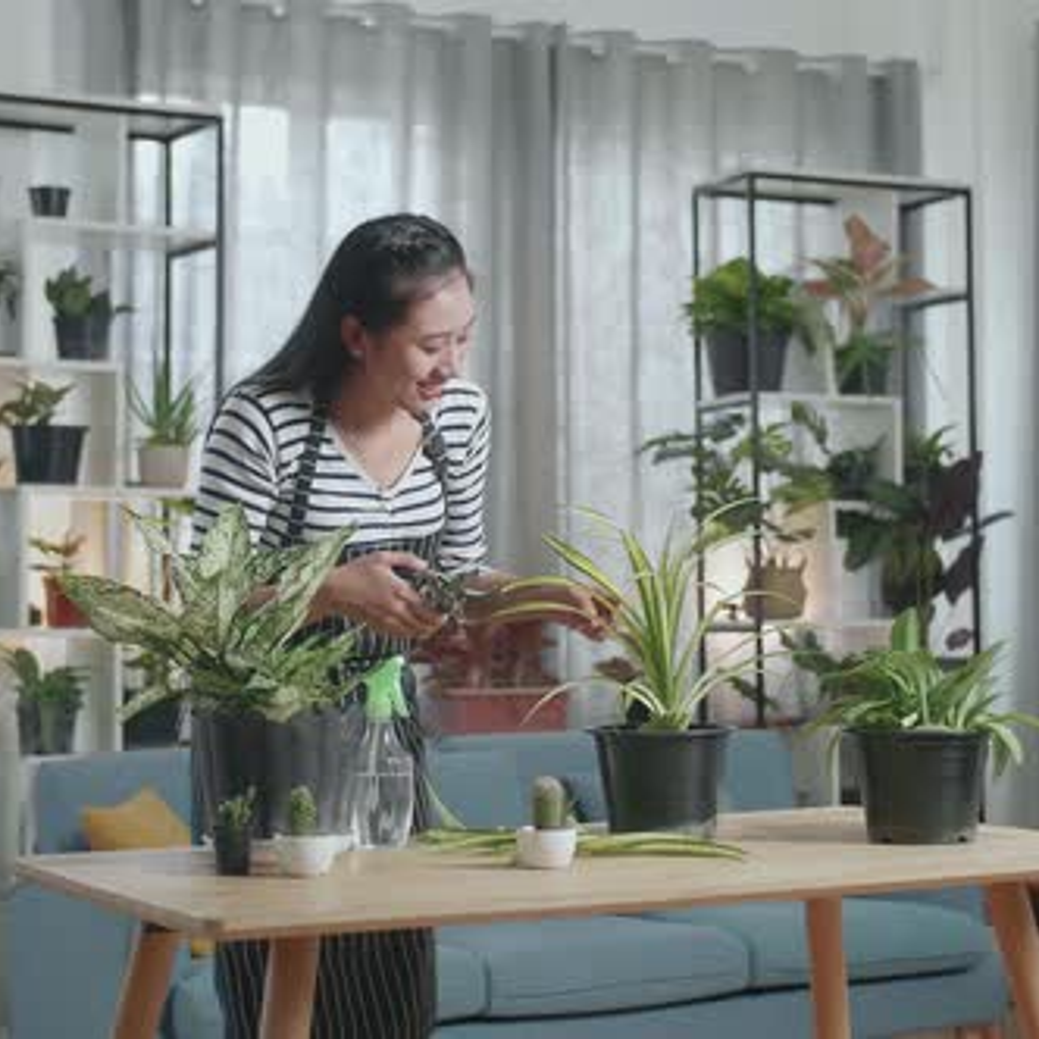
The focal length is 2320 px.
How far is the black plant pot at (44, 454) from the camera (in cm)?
522.7
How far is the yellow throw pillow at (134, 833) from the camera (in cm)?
426.6
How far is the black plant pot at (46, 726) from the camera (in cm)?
516.8
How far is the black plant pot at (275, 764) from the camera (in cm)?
213.3
